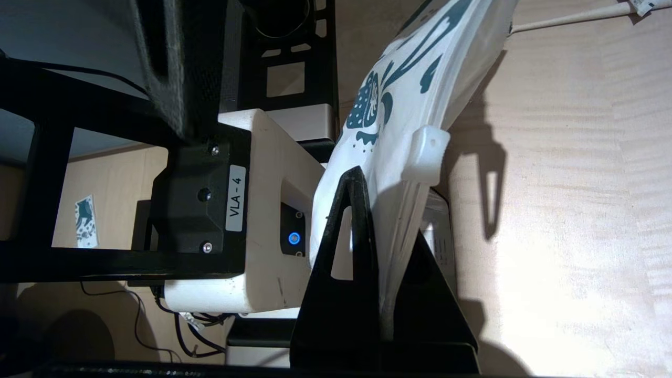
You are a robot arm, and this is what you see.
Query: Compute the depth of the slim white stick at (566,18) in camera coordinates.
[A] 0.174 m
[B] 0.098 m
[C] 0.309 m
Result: [C]
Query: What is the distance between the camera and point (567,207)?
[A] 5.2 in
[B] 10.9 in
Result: [B]
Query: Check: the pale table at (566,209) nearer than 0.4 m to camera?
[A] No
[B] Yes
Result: [B]
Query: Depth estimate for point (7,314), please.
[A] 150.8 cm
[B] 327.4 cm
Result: [A]
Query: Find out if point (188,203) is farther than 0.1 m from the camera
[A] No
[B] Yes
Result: [B]
